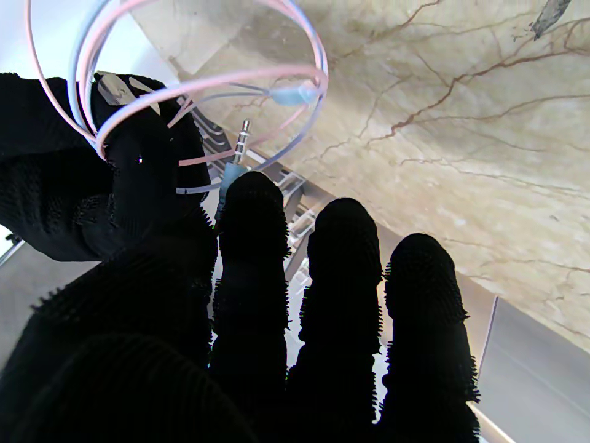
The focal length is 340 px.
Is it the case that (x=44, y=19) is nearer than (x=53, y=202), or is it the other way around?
(x=53, y=202)

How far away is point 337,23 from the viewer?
271mm

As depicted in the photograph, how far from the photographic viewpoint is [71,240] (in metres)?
0.124

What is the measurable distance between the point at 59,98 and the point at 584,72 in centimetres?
22.9

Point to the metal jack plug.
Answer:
(244, 133)

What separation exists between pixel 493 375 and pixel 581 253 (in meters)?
0.214

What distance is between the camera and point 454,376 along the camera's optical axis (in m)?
0.107

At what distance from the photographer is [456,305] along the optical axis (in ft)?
0.369

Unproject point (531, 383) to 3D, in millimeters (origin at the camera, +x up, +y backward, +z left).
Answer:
(-179, -402, -259)

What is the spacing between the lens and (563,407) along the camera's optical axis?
1.256ft

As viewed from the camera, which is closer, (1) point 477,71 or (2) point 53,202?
(2) point 53,202

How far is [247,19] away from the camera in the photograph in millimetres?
360

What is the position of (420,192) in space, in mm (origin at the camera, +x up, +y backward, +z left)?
(30, -375, -129)

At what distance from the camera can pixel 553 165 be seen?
23.3 centimetres

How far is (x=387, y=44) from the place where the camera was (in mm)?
253

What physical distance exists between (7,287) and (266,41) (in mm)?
926

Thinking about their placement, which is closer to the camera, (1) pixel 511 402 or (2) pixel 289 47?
(2) pixel 289 47

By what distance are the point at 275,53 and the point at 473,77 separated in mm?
220
